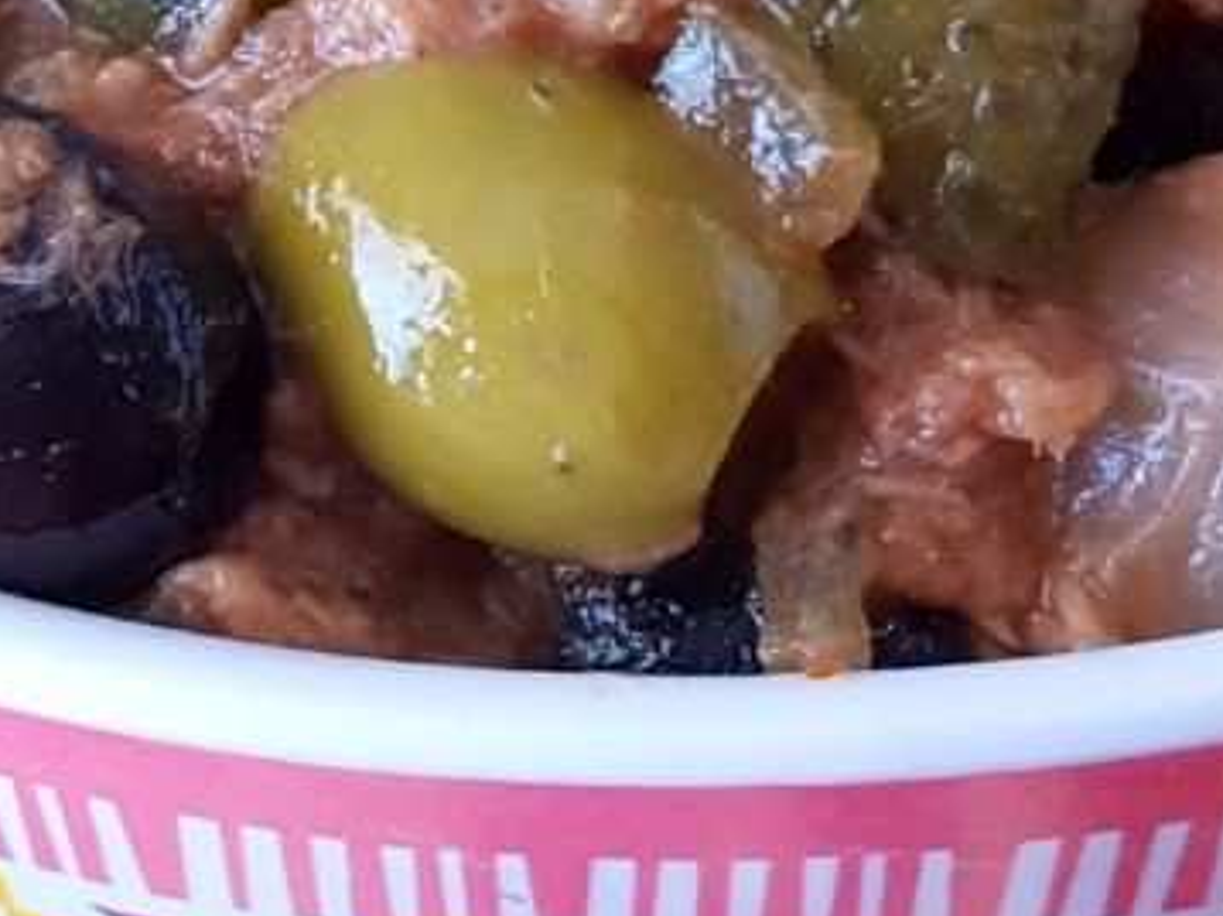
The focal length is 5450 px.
How wide is the green olive at (524,299), so I know how far to open the claw? [cm] No need to be exact. Digits only. 2
